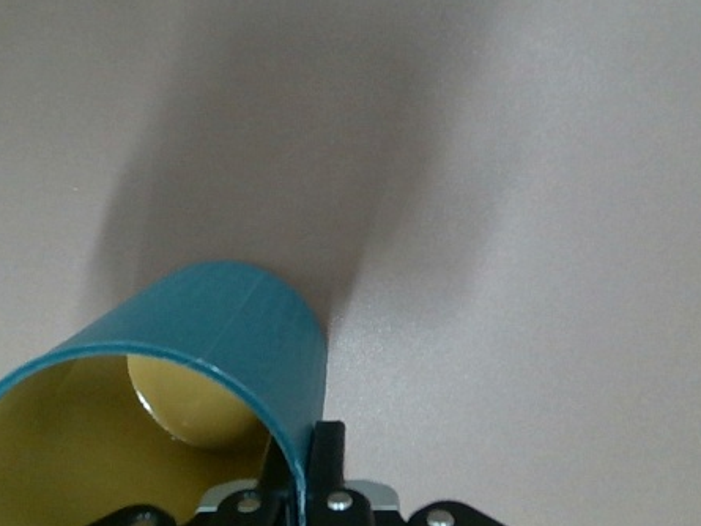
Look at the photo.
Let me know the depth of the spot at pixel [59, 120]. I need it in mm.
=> 203
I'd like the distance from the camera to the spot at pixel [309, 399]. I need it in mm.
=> 162
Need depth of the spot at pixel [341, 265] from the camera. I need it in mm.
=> 213
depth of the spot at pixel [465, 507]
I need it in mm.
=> 115
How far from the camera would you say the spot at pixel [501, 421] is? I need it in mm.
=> 225
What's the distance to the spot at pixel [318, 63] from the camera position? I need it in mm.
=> 199
